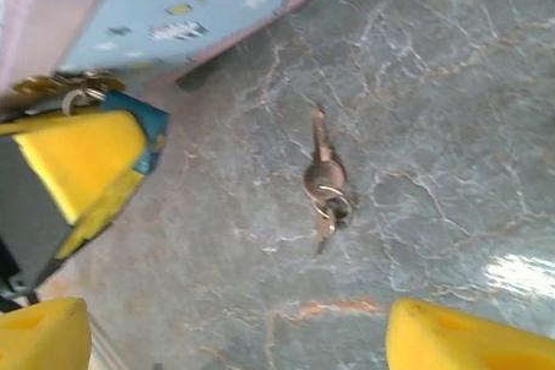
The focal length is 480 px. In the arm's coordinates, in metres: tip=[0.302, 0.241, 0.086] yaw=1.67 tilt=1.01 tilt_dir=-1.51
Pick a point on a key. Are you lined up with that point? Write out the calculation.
Key: at (325, 179)
Going straight down, the gripper lands at: (461, 216)
Gap right in the image ~ -0.050 m
Gap up in the image ~ -0.012 m (measured in the arm's xy plane; from this camera angle, the point appears above the landing spot)
Image right, in the arm's axes = (cos(yaw), sin(yaw)) = (cos(1.67), sin(1.67)) = (-0.099, 0.995)
Image up, in the arm's axes = (-sin(yaw), cos(yaw)) = (-0.995, -0.099)
Move = gap right * image right + gap up * image up = -0.050 * (-0.099, 0.995) + (-0.012) * (-0.995, -0.099) = (0.017, -0.049) m
Target = tip + move = (0.302, 0.241) + (0.017, -0.049) = (0.319, 0.192) m
Distance to move = sqrt(0.017**2 + (-0.049)**2) = 0.052 m
Lined up (within 0.02 m)? 0.052 >= 0.02, so no
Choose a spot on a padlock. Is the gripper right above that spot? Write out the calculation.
Padlock: at (137, 115)
Going straight down, the gripper lands at: (461, 216)
Gap right in the image ~ -0.094 m
Gap up in the image ~ 0.008 m
Image right, in the arm's axes = (cos(yaw), sin(yaw)) = (cos(1.67), sin(1.67)) = (-0.099, 0.995)
Image up, in the arm's axes = (-sin(yaw), cos(yaw)) = (-0.995, -0.099)
Move = gap right * image right + gap up * image up = -0.094 * (-0.099, 0.995) + 0.008 * (-0.995, -0.099) = (0.001, -0.094) m
Target = tip + move = (0.302, 0.241) + (0.001, -0.094) = (0.303, 0.147) m
Distance to move = sqrt(0.001**2 + (-0.094)**2) = 0.094 m
Lined up (within 0.02 m)? 0.094 >= 0.02, so no
